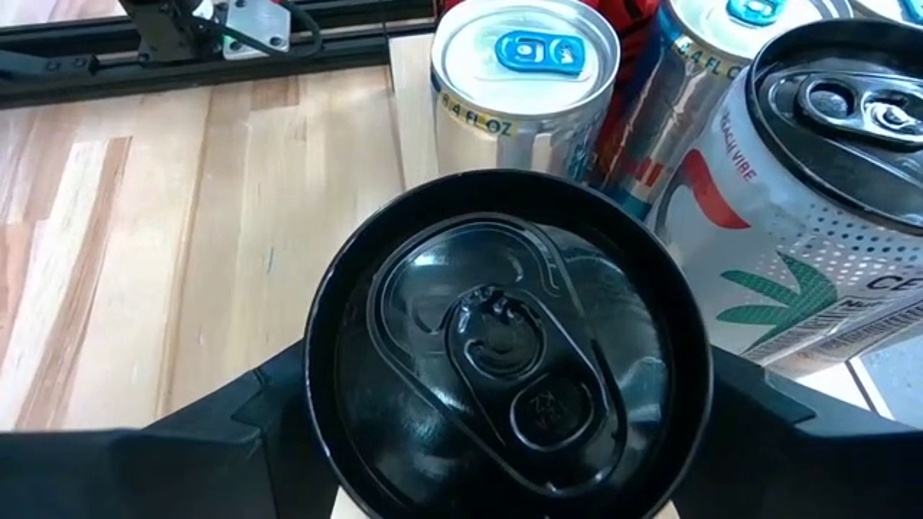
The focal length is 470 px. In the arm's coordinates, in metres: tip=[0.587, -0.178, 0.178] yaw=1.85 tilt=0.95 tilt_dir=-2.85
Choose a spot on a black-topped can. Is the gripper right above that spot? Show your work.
Black-topped can: at (508, 343)
Where the gripper would land: (503, 334)
Gap right in the picture: about -0.002 m
Gap up in the picture: about -0.015 m
Picture right, in the arm's axes = (cos(yaw), sin(yaw)) = (cos(1.85), sin(1.85)) = (-0.276, 0.961)
Picture up, in the arm's axes = (-sin(yaw), cos(yaw)) = (-0.961, -0.276)
Move = gap right * picture right + gap up * picture up = -0.002 * (-0.276, 0.961) + (-0.015) * (-0.961, -0.276) = (0.015, 0.002) m
New position = tip + move = (0.587, -0.178) + (0.015, 0.002) = (0.602, -0.176) m
Length of the move = sqrt(0.015^2 + 0.002^2) = 0.015 m
Lined up (within 0.02 m)? 0.015 < 0.02, so yes
